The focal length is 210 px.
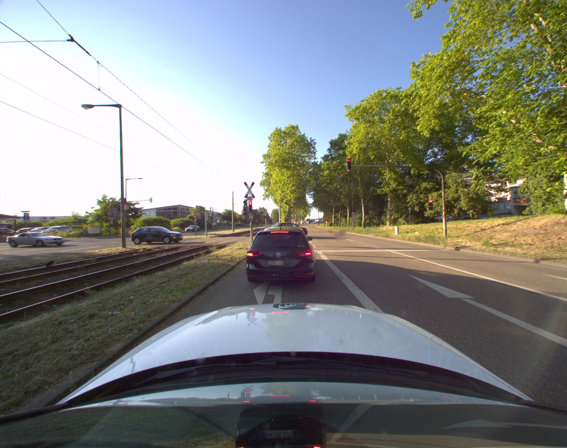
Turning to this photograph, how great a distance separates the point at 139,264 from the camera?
8.89m

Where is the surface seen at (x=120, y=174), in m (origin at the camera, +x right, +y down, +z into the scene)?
(-11.50, -3.29, 14.61)

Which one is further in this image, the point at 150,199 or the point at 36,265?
the point at 150,199

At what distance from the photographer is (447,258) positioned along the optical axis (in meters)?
9.00

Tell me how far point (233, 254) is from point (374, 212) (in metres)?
47.2

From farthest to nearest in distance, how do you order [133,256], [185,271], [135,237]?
[135,237] → [133,256] → [185,271]

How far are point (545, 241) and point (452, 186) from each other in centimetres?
1884

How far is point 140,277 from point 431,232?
20.7 metres

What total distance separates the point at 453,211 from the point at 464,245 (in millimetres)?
17580

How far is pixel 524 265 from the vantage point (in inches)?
289

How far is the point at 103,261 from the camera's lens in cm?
1034

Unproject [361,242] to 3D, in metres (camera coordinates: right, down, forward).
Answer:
(5.73, 1.53, 16.52)

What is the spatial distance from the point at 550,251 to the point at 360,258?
7.80 meters

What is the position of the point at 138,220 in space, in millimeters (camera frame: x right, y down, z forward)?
(-31668, -462, 45197)

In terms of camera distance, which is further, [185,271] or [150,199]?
[150,199]

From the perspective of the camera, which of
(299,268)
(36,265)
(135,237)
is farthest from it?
(135,237)

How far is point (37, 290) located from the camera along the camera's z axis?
5.35 m

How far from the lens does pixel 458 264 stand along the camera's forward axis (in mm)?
7601

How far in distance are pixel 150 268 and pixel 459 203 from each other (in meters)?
29.7

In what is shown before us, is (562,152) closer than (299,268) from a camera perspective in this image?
No

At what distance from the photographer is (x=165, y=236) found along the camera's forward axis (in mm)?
18586

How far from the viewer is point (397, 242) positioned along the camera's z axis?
1609cm

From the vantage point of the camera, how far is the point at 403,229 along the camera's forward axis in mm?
23646
